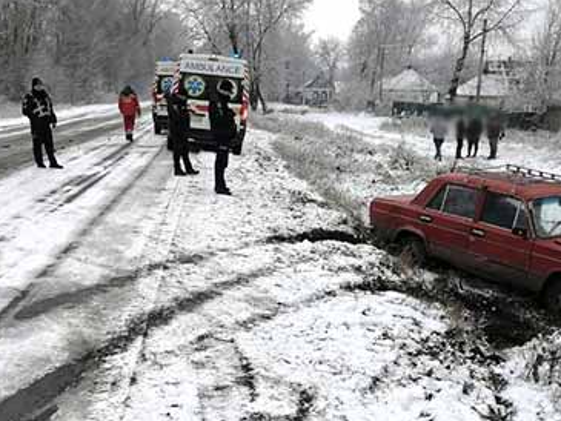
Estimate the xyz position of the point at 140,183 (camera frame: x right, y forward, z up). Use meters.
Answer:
(-2.79, 11.21, 0.53)

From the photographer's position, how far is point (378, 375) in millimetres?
4568

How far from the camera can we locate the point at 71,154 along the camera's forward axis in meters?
14.9

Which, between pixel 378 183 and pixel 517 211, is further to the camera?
pixel 378 183

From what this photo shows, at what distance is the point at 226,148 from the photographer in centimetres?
1046

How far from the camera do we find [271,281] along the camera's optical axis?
6.49 metres

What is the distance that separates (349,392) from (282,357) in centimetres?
71

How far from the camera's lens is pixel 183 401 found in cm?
389

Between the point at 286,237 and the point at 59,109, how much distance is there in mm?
38408

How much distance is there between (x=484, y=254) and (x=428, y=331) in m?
2.40

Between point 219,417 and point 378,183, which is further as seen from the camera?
point 378,183

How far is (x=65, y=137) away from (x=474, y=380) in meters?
17.9

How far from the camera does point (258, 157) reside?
16615 mm

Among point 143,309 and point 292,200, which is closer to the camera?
point 143,309

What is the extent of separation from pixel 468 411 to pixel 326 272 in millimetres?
3068

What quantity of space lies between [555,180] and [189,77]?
418 inches

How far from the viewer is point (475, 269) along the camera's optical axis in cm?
772

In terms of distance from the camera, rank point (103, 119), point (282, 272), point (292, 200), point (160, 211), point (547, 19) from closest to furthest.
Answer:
point (282, 272)
point (160, 211)
point (292, 200)
point (103, 119)
point (547, 19)

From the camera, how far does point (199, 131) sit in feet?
51.6

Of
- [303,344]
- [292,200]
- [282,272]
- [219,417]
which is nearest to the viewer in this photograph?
[219,417]

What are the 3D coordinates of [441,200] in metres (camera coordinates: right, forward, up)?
(2.46, 8.38, 0.15)

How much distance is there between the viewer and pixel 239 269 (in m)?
6.78

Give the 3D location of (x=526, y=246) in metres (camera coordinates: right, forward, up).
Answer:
(3.19, 7.07, -0.47)
